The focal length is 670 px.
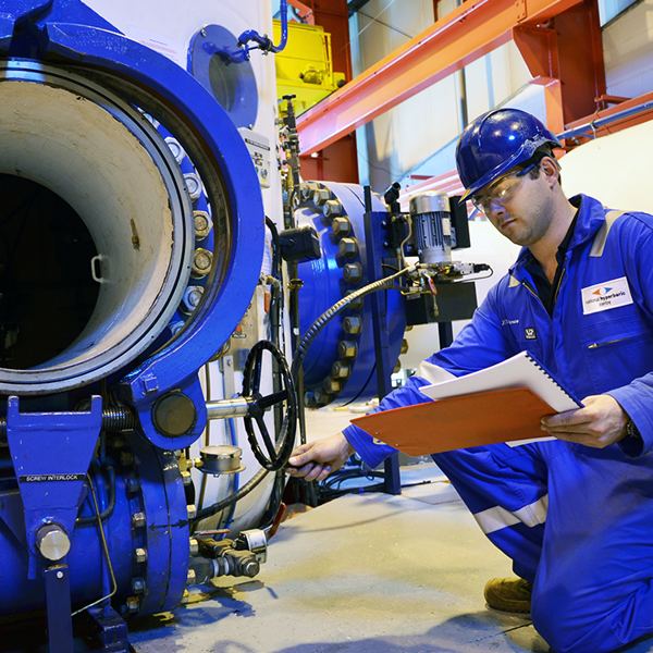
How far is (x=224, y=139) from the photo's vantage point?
1.36 meters

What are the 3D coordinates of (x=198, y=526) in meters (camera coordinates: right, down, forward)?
(-0.37, 0.57, 1.91)

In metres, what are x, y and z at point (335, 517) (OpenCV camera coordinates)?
(0.03, 0.69, 2.43)

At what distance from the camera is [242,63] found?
2027 mm

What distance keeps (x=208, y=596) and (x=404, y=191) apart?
656 cm

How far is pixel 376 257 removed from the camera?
2.96 m

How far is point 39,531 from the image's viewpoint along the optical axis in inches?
44.7

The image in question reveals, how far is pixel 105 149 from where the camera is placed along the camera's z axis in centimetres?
144

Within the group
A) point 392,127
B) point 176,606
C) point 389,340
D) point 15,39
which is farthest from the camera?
point 392,127

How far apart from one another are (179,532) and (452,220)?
2.06 m

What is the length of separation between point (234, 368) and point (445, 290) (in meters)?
1.40

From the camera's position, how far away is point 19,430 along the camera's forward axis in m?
1.13

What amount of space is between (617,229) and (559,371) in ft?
1.11

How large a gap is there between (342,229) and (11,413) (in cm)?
221

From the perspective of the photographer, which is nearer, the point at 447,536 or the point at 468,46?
the point at 447,536

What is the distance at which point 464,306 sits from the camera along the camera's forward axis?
3.07 meters

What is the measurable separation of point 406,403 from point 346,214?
1838 mm

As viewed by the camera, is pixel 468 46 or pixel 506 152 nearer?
pixel 506 152

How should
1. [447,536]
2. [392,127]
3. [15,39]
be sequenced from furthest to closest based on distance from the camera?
1. [392,127]
2. [447,536]
3. [15,39]

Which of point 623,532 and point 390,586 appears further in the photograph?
point 390,586

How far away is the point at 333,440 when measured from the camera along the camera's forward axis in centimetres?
144

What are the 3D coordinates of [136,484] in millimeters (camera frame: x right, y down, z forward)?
(-384, 320, 1353)

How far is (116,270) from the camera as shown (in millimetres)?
1642
